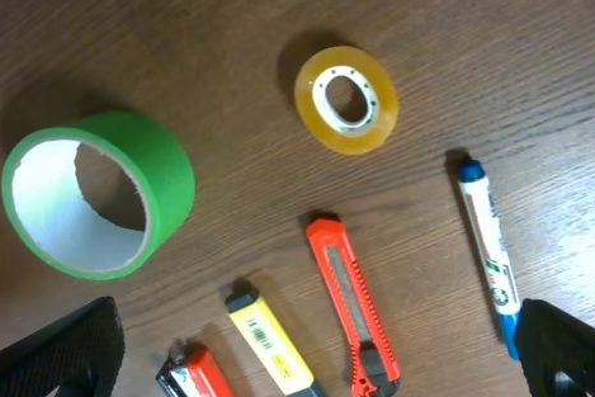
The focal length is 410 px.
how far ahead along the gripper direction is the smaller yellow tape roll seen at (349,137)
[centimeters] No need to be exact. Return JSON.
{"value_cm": 14}

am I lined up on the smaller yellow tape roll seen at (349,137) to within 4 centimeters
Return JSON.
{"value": true}

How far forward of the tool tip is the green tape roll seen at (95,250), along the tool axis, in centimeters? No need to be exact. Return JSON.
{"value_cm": 13}

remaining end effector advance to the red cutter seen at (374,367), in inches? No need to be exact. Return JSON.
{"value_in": 5}

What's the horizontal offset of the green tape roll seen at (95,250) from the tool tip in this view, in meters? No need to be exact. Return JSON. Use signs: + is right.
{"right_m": -0.14}

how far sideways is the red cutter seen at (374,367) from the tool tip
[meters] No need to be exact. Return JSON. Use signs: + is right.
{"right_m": 0.03}

